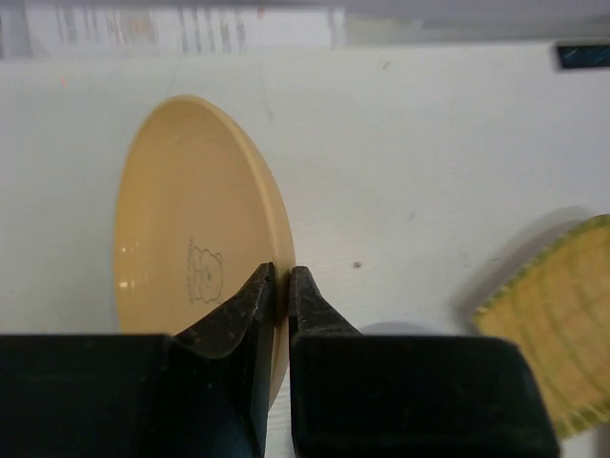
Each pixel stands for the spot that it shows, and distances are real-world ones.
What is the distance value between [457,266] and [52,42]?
1.405 ft

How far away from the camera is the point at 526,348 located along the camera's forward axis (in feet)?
1.113

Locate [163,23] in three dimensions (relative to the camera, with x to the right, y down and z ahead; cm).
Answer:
(-12.8, -20.0, 35.4)

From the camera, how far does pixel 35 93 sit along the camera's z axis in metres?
0.319

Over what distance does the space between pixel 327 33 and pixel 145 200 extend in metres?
0.271

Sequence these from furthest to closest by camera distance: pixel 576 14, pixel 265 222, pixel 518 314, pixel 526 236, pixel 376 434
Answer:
pixel 576 14
pixel 526 236
pixel 518 314
pixel 265 222
pixel 376 434

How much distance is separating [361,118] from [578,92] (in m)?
0.260

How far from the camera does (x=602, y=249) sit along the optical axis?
1.218 feet

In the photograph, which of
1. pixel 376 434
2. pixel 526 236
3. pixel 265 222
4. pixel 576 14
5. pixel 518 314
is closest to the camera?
pixel 376 434

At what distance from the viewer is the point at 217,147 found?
17.3 centimetres

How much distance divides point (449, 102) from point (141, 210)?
32.1 centimetres

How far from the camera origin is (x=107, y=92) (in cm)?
32.9

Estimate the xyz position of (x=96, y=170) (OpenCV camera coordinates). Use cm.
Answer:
(-17.2, -5.3, 31.7)

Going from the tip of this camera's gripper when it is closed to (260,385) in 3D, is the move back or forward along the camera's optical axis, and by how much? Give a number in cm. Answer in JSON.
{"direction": "back", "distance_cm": 6.3}

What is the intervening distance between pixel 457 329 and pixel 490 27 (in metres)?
0.340

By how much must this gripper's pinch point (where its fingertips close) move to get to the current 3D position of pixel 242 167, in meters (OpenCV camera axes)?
(-0.019, -0.046, 0.017)

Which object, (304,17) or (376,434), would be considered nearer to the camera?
(376,434)

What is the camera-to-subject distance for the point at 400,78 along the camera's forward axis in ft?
1.245

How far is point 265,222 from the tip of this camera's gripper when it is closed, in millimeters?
26

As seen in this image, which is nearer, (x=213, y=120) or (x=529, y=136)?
(x=213, y=120)

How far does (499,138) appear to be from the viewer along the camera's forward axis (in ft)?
1.274

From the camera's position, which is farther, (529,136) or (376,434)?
(529,136)

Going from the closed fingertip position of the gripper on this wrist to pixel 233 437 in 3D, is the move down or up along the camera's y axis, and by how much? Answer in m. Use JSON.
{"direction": "down", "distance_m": 0.021}

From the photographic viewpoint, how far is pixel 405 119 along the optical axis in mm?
373

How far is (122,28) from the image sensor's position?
347 millimetres

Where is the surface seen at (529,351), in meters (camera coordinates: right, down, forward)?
(0.213, 0.109, 0.340)

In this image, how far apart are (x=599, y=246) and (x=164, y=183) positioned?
41.2cm
